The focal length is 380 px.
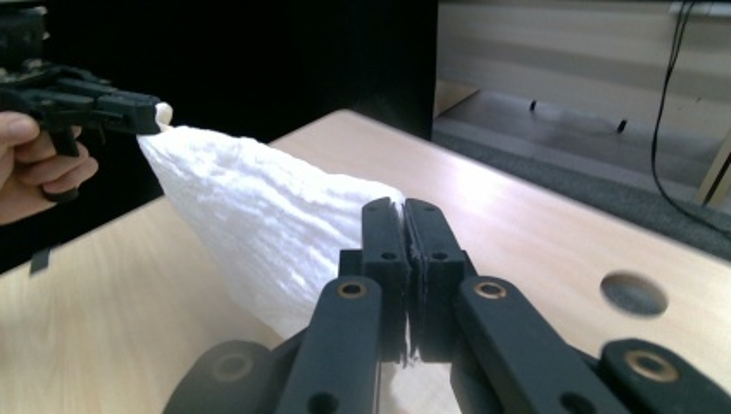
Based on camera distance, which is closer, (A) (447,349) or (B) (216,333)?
(A) (447,349)

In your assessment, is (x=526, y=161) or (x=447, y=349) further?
(x=526, y=161)

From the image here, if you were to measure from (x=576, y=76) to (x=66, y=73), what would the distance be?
4.717 ft

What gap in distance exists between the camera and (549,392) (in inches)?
1.83

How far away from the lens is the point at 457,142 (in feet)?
5.794

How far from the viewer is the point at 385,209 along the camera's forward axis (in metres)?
0.104

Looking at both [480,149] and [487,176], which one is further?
[480,149]

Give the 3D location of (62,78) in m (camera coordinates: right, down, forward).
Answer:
(-0.238, -0.101, 0.293)

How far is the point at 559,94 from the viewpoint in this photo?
137.3 cm

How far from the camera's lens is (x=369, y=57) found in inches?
42.81

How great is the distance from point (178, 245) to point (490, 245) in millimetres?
384

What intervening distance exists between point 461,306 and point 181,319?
39.2 centimetres

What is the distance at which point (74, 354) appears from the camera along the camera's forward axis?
376 millimetres

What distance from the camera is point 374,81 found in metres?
1.144

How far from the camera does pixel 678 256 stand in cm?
34.8

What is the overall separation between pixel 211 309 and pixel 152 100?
21.9cm

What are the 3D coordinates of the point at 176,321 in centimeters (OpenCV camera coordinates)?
(-19.5, 11.9, 38.6)

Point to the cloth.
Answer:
(261, 214)
